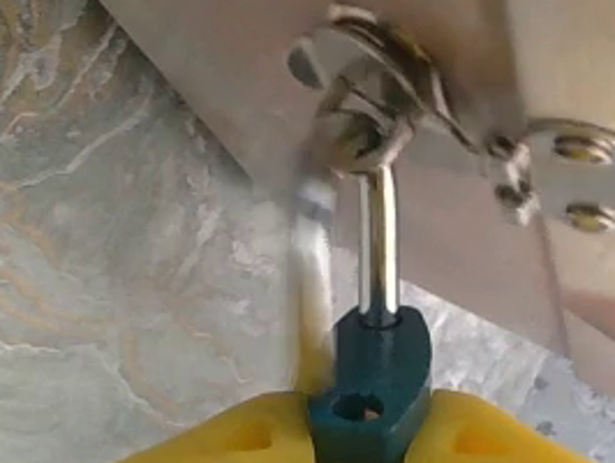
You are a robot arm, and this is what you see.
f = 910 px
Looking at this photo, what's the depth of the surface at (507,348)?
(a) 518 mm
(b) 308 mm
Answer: (a) 518 mm
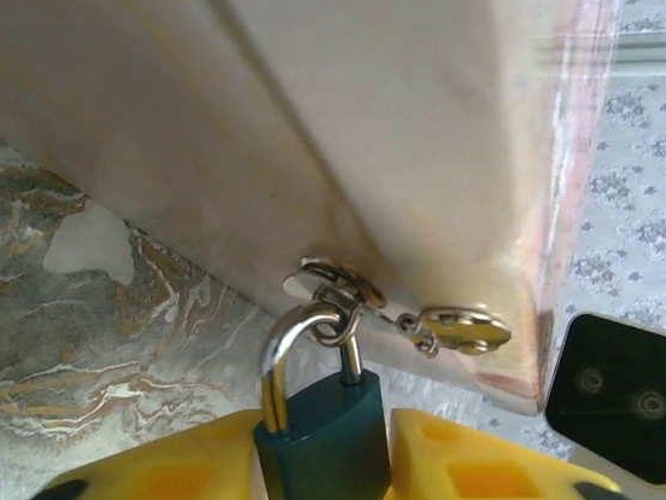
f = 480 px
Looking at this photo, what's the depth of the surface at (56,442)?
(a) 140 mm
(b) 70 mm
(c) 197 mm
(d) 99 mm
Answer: (d) 99 mm
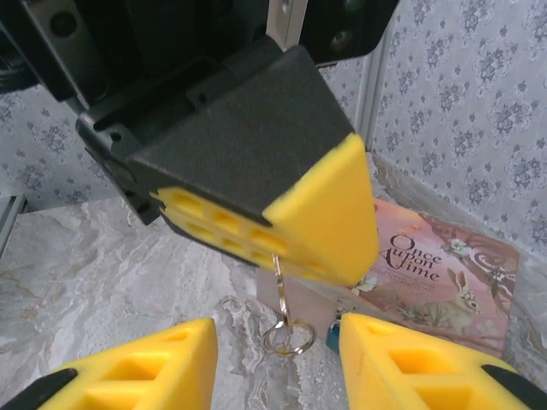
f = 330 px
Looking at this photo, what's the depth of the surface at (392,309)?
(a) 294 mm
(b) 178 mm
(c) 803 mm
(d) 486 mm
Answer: (a) 294 mm
